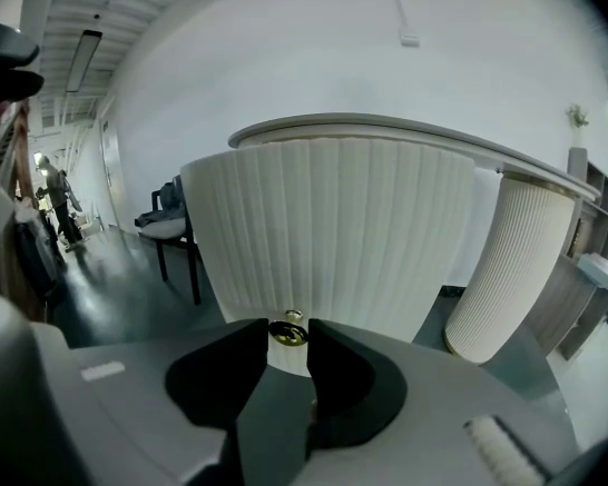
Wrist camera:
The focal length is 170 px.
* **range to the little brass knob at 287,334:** 3.8 inches
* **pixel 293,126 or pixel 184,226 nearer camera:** pixel 293,126
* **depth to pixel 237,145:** 11.6 inches
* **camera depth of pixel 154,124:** 37.0 inches
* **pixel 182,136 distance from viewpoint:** 36.3 inches
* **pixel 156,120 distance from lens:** 36.2 inches
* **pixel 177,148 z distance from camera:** 38.3 inches
